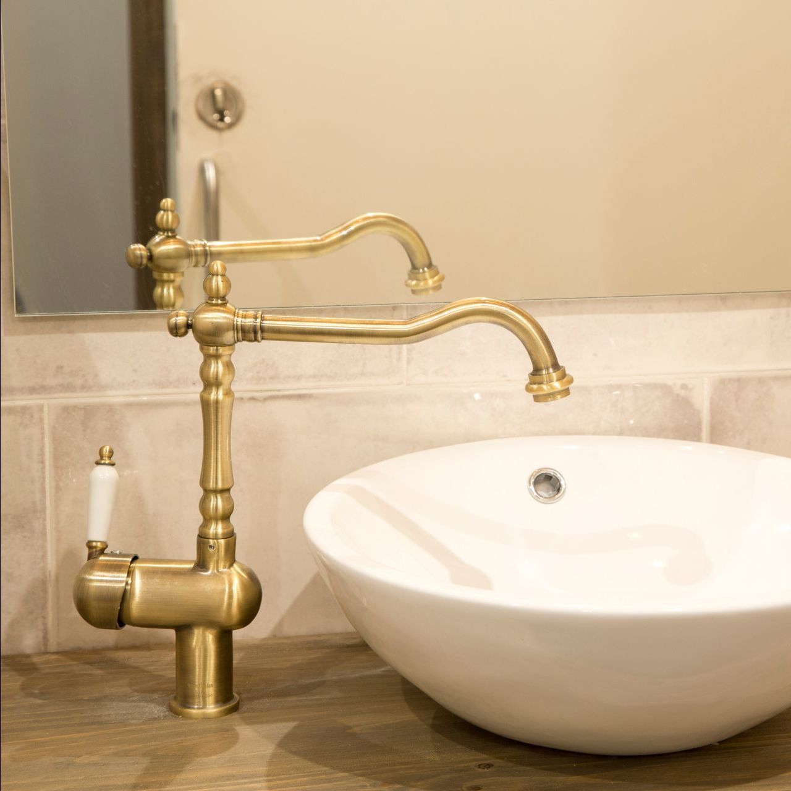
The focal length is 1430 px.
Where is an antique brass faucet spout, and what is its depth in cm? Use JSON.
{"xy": [423, 329], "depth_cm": 100.2}
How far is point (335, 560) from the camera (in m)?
0.915
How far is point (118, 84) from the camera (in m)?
1.175
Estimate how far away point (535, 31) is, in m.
1.218
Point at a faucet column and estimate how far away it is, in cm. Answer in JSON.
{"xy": [214, 511], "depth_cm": 104.4}
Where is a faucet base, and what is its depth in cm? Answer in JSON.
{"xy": [204, 673], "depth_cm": 105.3}
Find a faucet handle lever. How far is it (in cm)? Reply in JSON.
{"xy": [101, 495], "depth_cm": 105.6}
